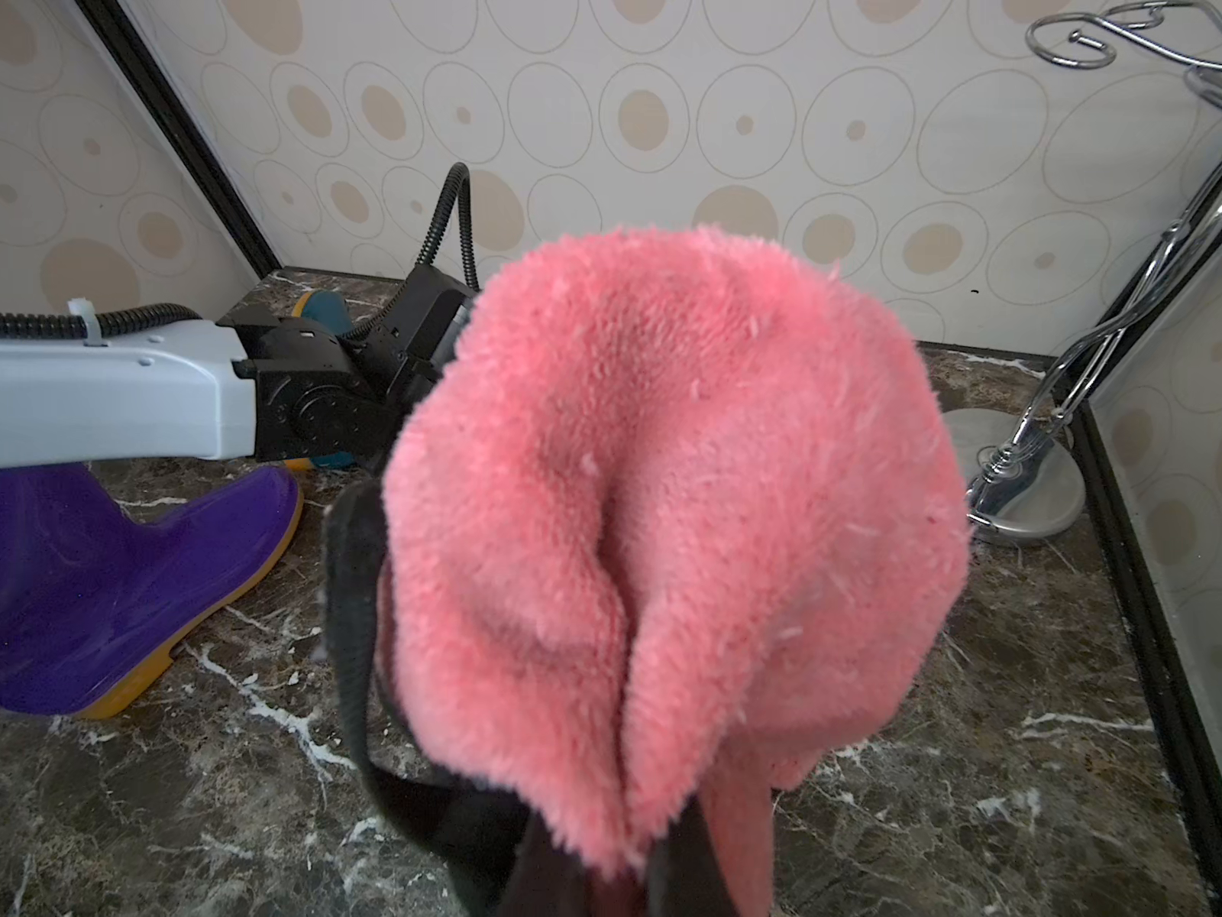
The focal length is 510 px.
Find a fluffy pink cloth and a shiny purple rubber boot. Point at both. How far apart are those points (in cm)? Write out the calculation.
Fluffy pink cloth: at (677, 513), depth ~ 7.3 cm
Shiny purple rubber boot: at (46, 600), depth ~ 37.1 cm
Gap in the image plane ~ 43.2 cm
Depth gap = 37.1 - 7.3 = 29.8 cm
Straight-line distance = sqrt(gap in the image plane**2 + depth gap**2) = sqrt(43.2**2 + 29.8**2) = 52.5 cm
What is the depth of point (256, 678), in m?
0.446
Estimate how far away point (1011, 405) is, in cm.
56.1
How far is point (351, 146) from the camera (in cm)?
68.8
